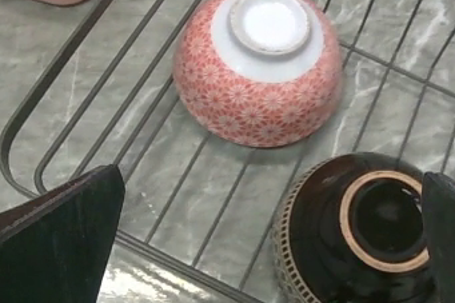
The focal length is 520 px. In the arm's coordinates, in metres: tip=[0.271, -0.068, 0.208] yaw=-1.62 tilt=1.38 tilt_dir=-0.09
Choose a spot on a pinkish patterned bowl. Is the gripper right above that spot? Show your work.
Pinkish patterned bowl: pixel (259, 75)
Going straight down, the gripper lands at: (225, 290)
Gap right in the image ~ 0.008 m
Gap up in the image ~ 0.112 m
Image right, in the arm's axes = (cos(yaw), sin(yaw)) = (cos(-1.62), sin(-1.62)) = (-0.049, -0.999)
Image up, in the arm's axes = (-sin(yaw), cos(yaw)) = (0.999, -0.049)
Move = gap right * image right + gap up * image up = 0.008 * (-0.049, -0.999) + 0.112 * (0.999, -0.049) = (0.111, -0.013) m
Goal = tip + move = (0.271, -0.068) + (0.111, -0.013) = (0.382, -0.081) m
Distance to move = sqrt(0.111**2 + (-0.013)**2) = 0.112 m
Lined up (within 0.02 m)? 0.112 >= 0.02, so no
